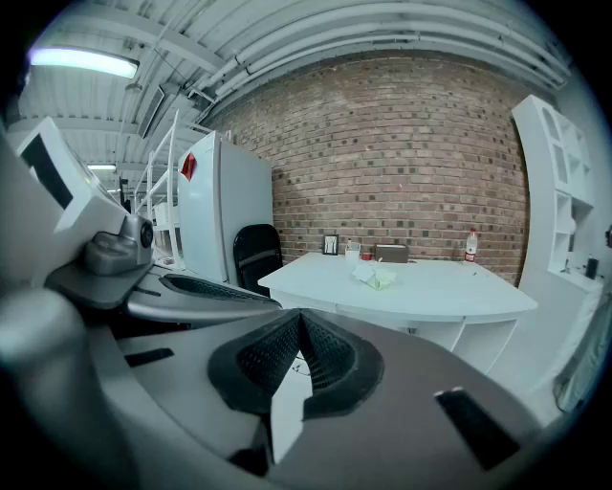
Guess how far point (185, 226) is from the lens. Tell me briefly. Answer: 31.9 in from the camera.
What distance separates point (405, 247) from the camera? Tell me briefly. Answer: Maybe 29.0 in.
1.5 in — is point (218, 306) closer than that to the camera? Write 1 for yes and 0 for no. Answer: 0
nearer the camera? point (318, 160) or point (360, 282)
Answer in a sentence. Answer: That would be point (360, 282).
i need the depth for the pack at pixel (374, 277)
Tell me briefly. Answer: About 20.0 in.
